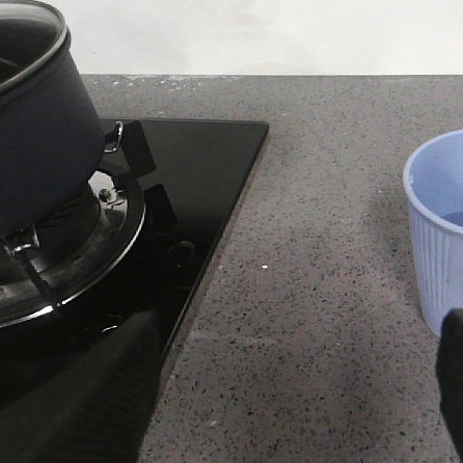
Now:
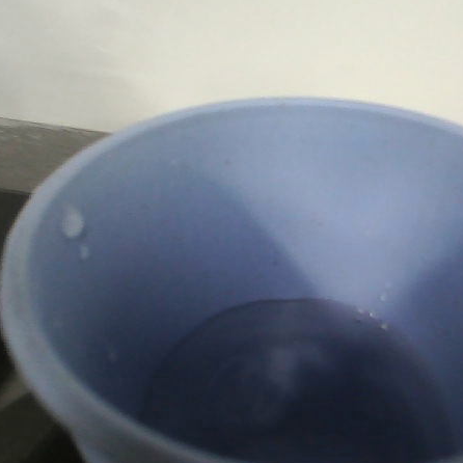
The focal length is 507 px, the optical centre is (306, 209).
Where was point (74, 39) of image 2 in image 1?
[205, 1]
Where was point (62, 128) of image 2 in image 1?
[204, 72]
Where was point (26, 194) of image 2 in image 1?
[195, 121]
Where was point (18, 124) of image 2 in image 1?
[173, 74]
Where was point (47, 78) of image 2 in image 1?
[189, 35]
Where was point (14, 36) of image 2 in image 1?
[162, 7]
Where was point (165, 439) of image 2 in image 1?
on the gripper
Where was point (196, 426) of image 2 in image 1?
on the gripper
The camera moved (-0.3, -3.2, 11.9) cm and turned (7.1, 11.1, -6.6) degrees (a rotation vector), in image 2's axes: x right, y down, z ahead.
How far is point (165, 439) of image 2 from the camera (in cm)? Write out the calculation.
Same point in image 1: it moves with the camera, so can't triangulate
Depth by eye ≈ 7.7 cm
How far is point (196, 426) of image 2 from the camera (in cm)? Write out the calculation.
Same point in image 1: it moves with the camera, so can't triangulate
Depth by eye ≈ 9.6 cm
